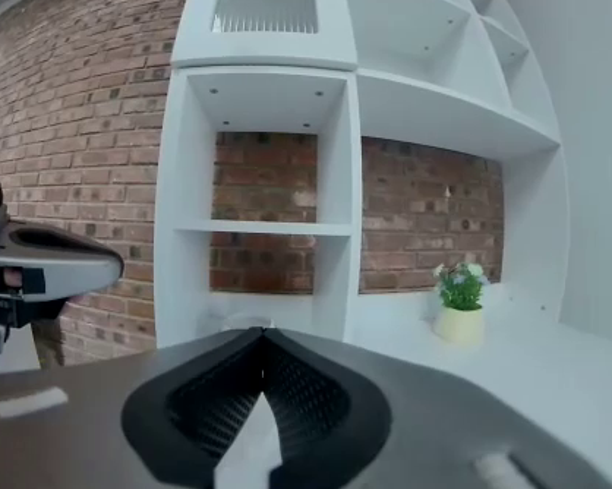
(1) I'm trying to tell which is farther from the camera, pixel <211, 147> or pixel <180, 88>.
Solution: pixel <211, 147>
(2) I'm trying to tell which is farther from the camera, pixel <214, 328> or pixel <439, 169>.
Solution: pixel <439, 169>
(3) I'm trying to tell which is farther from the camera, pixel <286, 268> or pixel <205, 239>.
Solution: pixel <286, 268>
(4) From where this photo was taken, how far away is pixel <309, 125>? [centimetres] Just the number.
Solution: 45.8
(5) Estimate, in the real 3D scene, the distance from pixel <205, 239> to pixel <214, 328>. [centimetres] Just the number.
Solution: 20.3
